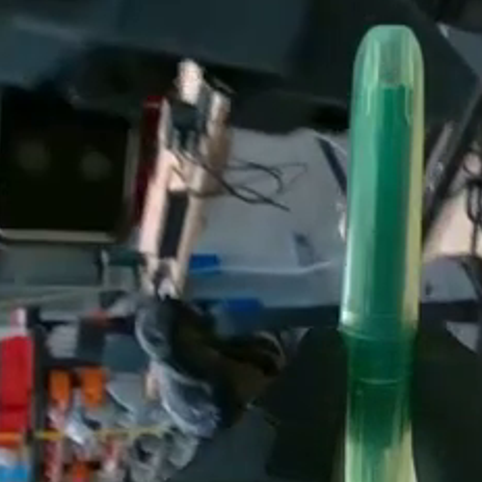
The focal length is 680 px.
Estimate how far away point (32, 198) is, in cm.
17.3
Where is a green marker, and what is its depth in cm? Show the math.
Pixel: (381, 287)
Endpoints: (341, 311), (418, 311)
Size in the image = 418 - 341 = 77 px
Physical size ≈ 1.1 cm
Depth = focal length × physical size / size in the image = 680 × 1.1 / 77 = 9.7 cm
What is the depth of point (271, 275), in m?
3.256
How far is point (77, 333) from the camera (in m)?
2.827
